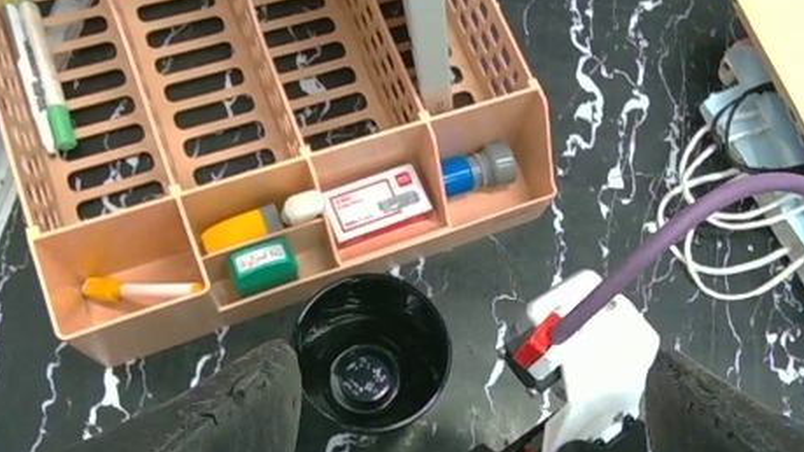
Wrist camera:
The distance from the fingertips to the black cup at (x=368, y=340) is 36.1 cm.
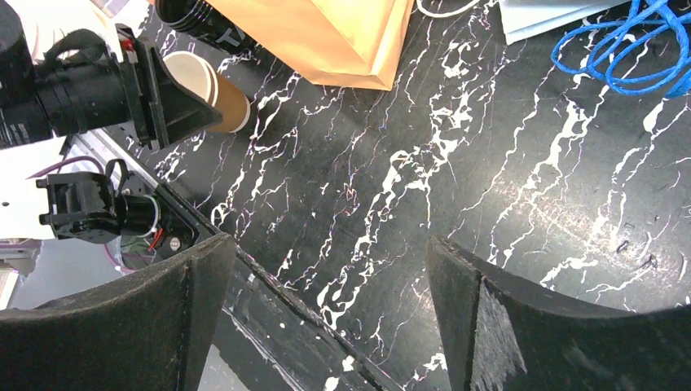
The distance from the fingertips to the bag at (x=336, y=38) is 21.9 cm.
